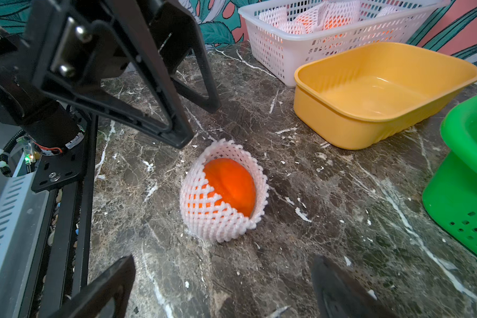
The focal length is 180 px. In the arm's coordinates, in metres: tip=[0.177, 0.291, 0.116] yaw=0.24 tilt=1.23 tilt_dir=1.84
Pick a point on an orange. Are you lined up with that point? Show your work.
Orange: at (228, 176)
Where the gripper would land if lowered straight down: (229, 301)
Error right in the image ≈ 0.004 m
Error up in the image ≈ 0.082 m
Image right, in the arm's axes = (cos(yaw), sin(yaw)) = (cos(0.24), sin(0.24)) = (0.971, 0.238)
Image up, in the arm's axes = (-sin(yaw), cos(yaw)) = (-0.238, 0.971)
Move = error right × image right + error up × image up = 0.004 × (0.971, 0.238) + 0.082 × (-0.238, 0.971) = (-0.016, 0.081) m
Target = tip + move = (0.177, 0.291) + (-0.016, 0.081) = (0.161, 0.372) m
Length of the move = √((-0.016)² + 0.081²) = 0.083 m
Lined up (within 0.02 m)? 0.083 ≥ 0.02, so no
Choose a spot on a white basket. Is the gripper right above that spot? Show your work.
White basket: at (281, 50)
Where the gripper would land if lowered straight down: (229, 301)
Error right in the image ≈ 0.110 m
Error up in the image ≈ 0.354 m
Image right, in the arm's axes = (cos(yaw), sin(yaw)) = (cos(0.24), sin(0.24)) = (0.971, 0.238)
Image up, in the arm's axes = (-sin(yaw), cos(yaw)) = (-0.238, 0.971)
Move = error right × image right + error up × image up = 0.110 × (0.971, 0.238) + 0.354 × (-0.238, 0.971) = (0.023, 0.370) m
Target = tip + move = (0.177, 0.291) + (0.023, 0.370) = (0.200, 0.661) m
Length of the move = √(0.023² + 0.370²) = 0.371 m
Lined up (within 0.02 m)? 0.371 ≥ 0.02, so no
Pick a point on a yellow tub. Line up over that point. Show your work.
Yellow tub: at (371, 90)
Where the gripper would land if lowered straight down: (229, 301)
Error right in the image ≈ 0.293 m
Error up in the image ≈ 0.318 m
Image right, in the arm's axes = (cos(yaw), sin(yaw)) = (cos(0.24), sin(0.24)) = (0.971, 0.238)
Image up, in the arm's axes = (-sin(yaw), cos(yaw)) = (-0.238, 0.971)
Move = error right × image right + error up × image up = 0.293 × (0.971, 0.238) + 0.318 × (-0.238, 0.971) = (0.209, 0.379) m
Target = tip + move = (0.177, 0.291) + (0.209, 0.379) = (0.386, 0.670) m
Length of the move = √(0.209² + 0.379²) = 0.433 m
Already lined up (within 0.02 m)? 0.433 ≥ 0.02, so no
